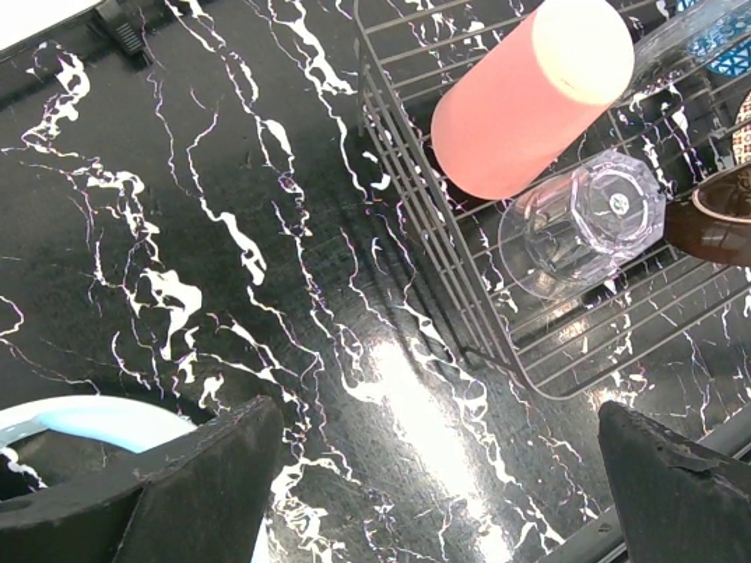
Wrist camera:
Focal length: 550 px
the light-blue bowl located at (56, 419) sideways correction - 207 mm to the left
